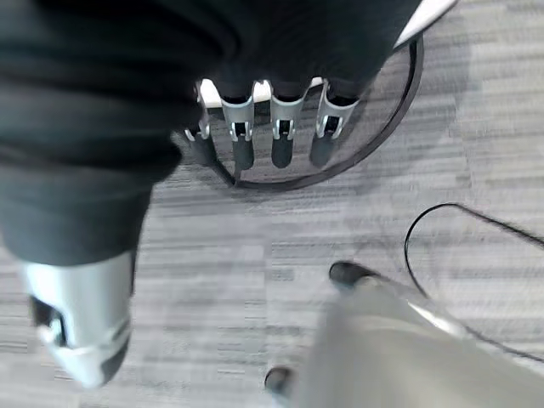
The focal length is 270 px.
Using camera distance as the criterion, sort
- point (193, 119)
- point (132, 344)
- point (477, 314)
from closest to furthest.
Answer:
1. point (193, 119)
2. point (477, 314)
3. point (132, 344)

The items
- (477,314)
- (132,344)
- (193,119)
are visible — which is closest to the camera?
(193,119)

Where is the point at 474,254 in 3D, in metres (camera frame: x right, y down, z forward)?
(0.440, 0.077, 0.549)

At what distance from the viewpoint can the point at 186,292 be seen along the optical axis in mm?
641

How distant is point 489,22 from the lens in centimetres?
62.0

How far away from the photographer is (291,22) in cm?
6.5

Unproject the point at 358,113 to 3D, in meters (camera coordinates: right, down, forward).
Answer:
(0.237, -0.248, 0.645)

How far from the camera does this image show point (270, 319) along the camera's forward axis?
1.971ft

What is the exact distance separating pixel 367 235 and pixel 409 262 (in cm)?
9.7

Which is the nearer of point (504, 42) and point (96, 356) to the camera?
point (96, 356)

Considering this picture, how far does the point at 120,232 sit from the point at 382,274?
1.968 feet

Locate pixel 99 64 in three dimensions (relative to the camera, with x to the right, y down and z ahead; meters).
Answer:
(-0.026, -0.025, 0.044)

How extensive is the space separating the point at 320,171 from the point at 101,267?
0.613 metres

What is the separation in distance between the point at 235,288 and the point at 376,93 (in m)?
0.573

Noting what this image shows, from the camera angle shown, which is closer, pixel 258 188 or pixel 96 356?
pixel 96 356

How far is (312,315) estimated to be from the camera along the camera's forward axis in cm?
58.5

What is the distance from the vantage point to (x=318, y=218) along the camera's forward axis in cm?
61.5

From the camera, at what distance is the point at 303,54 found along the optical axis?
0.256 feet

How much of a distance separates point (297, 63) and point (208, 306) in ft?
2.027

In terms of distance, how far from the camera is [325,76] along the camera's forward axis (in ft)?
0.299

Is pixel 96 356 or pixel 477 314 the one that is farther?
pixel 477 314

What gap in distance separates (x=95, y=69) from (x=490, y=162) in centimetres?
74.0

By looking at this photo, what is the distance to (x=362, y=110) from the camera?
644 mm
